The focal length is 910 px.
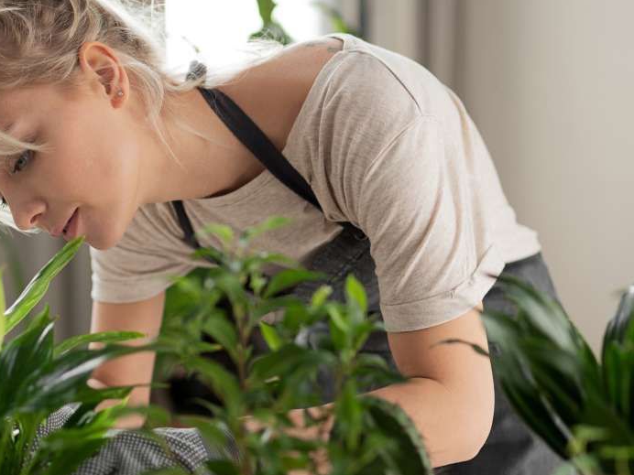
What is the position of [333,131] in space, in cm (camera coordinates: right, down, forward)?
(2, -12, 104)

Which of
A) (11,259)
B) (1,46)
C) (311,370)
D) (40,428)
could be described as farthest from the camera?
(11,259)

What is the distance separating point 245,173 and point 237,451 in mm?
618

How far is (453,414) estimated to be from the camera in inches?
36.1

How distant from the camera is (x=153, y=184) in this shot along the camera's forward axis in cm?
115

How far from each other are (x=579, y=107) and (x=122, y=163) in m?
2.09

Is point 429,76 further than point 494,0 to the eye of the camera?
No

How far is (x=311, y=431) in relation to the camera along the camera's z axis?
0.56 metres

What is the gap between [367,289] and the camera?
4.13ft

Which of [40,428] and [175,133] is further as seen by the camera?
[175,133]

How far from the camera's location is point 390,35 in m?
2.98

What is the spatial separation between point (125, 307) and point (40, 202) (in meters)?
0.34

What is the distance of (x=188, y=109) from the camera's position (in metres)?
1.17

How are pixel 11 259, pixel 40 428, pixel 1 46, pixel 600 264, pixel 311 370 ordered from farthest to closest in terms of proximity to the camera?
1. pixel 600 264
2. pixel 11 259
3. pixel 1 46
4. pixel 40 428
5. pixel 311 370

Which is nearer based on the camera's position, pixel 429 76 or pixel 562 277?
pixel 429 76

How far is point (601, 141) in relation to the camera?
280 cm

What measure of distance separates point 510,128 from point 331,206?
79.6 inches

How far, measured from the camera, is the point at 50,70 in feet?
3.29

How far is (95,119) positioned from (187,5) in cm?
158

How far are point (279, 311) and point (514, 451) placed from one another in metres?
0.43

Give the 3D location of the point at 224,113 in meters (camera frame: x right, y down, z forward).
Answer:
(-0.12, -0.16, 1.15)

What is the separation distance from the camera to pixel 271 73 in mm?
1143

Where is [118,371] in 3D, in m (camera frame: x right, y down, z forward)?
(-0.28, 0.19, 1.27)
